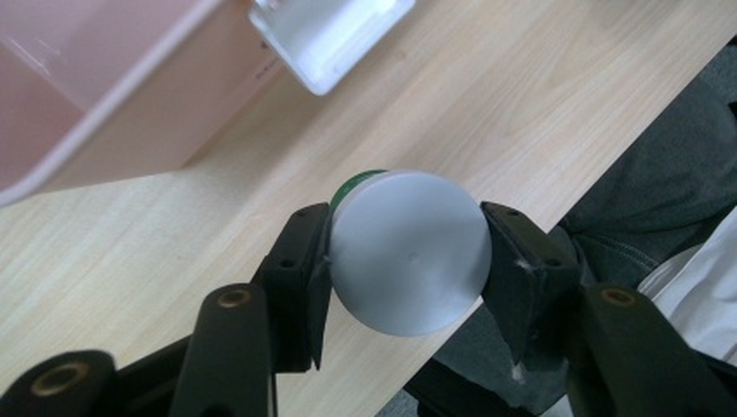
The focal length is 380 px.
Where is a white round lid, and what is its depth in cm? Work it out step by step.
Location: (411, 238)
Opposite edges: (329, 252), (491, 252)
Span in pixels = 491 - 329 = 162 px
Real span ≈ 4.0 cm
Distance = focal length * real span / span in pixels = 380 * 4.0 / 162 = 9.4 cm
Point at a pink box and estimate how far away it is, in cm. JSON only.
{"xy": [131, 73], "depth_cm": 8.2}
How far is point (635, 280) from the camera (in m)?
0.343
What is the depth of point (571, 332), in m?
0.073
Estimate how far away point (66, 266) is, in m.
0.203
